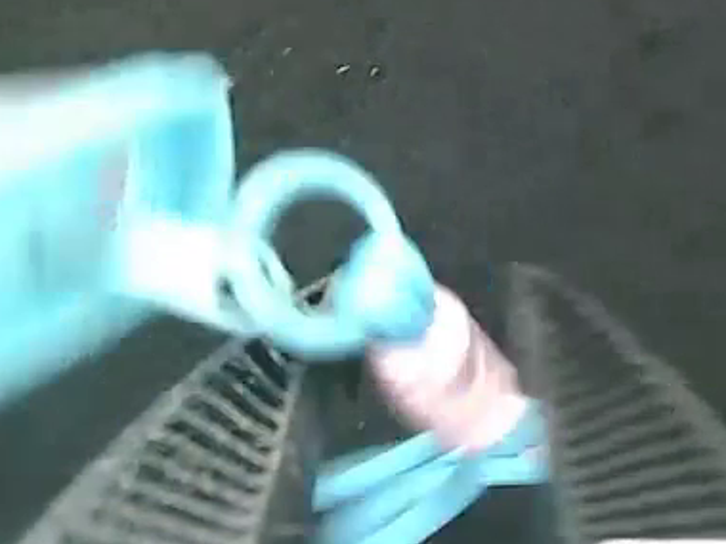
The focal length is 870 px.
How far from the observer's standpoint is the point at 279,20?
0.878ft

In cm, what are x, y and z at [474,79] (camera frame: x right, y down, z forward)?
(3.4, -6.0, 26.2)

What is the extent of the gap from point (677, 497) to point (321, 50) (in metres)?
0.202

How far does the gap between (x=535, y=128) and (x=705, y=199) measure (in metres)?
0.055

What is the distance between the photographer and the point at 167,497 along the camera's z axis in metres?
0.094

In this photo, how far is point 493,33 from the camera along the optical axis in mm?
268

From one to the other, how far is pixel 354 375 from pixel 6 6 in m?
0.199

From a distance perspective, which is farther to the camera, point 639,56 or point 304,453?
point 639,56

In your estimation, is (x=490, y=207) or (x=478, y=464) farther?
(x=490, y=207)

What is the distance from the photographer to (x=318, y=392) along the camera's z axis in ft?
0.385

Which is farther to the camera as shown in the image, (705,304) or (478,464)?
(705,304)

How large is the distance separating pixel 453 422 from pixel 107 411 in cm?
12.8

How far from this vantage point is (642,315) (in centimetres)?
24.0

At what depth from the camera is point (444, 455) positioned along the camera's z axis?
0.435ft

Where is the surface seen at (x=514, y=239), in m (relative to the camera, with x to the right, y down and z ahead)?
(0.044, -0.009, 0.246)

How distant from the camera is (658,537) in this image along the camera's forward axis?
8.8 centimetres

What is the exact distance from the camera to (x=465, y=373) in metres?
0.129

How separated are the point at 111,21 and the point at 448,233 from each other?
12.1 centimetres

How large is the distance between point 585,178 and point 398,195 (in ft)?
0.185

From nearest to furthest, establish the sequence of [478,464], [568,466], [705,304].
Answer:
1. [568,466]
2. [478,464]
3. [705,304]

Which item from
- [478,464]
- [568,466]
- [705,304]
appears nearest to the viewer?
[568,466]

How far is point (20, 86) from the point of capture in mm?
258

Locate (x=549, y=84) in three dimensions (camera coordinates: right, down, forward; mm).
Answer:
(58, -58, 262)
